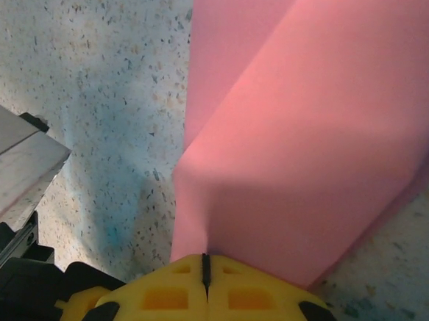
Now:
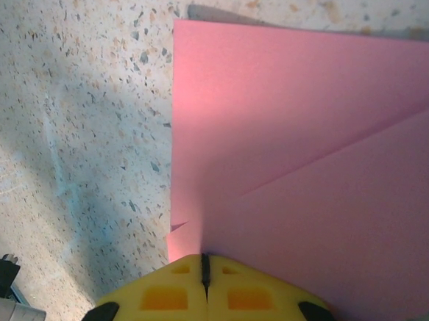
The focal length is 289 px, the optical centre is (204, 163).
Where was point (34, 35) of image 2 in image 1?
[78, 8]
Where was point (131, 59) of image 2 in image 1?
[176, 18]
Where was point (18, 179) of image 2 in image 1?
hidden
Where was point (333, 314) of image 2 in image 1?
on the gripper
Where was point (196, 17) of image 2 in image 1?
out of view
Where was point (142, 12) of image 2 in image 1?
out of view
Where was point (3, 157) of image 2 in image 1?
hidden
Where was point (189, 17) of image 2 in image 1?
out of view
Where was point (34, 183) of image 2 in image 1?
hidden
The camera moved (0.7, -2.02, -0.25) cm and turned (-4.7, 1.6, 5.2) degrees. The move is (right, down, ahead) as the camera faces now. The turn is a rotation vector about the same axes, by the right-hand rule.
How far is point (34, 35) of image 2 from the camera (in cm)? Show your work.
Same point in image 1: (78, 8)
Lens distortion: small
Without the rotation = (78, 8) rotated by (4.7, -1.6, -5.2) degrees = (46, -13)
Parallax in y = -13 − 35 = -48 px
Pixels from centre = -13 − 163 = -176 px
Depth = (focal length × move down − pixels from centre × move ahead) ÷ parallax = (289 × (-2.02) − (-176) × (-0.25)) ÷ (-48) = (-583.78 − 44) ÷ (-48) = -627.78 ÷ (-48) = 13.1 cm
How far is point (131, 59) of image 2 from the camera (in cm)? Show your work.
Same point in image 1: (176, 18)
Lens distortion: small
Without the rotation = (176, 18) rotated by (4.7, -1.6, -5.2) degrees = (152, -10)
Parallax in y = -10 − 59 = -69 px
Pixels from centre = -10 − 163 = -173 px
Depth = (focal length × move down − pixels from centre × move ahead) ÷ parallax = (289 × (-2.02) − (-173) × (-0.25)) ÷ (-69) = (-583.78 − 43.25) ÷ (-69) = -627.03 ÷ (-69) = 9.1 cm
